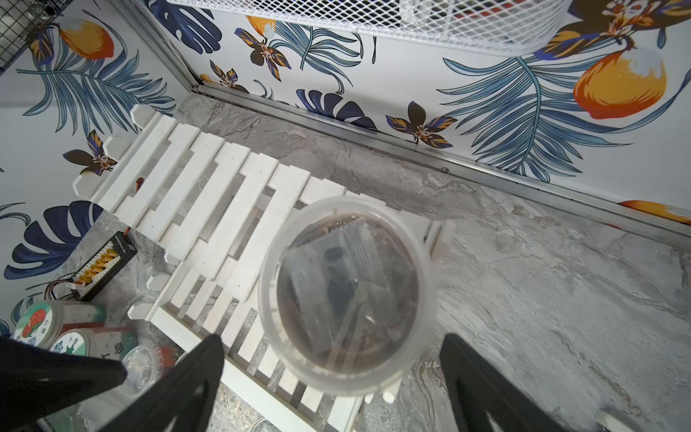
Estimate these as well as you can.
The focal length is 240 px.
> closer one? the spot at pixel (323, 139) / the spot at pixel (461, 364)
The spot at pixel (461, 364).
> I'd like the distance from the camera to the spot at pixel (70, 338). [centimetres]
39.7 cm.
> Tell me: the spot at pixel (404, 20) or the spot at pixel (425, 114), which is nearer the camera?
The spot at pixel (404, 20).
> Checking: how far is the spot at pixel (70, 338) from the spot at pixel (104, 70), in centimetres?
51.8 cm.
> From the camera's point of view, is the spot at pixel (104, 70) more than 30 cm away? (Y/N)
Y.
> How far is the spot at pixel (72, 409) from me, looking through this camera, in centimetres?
44.0 cm.
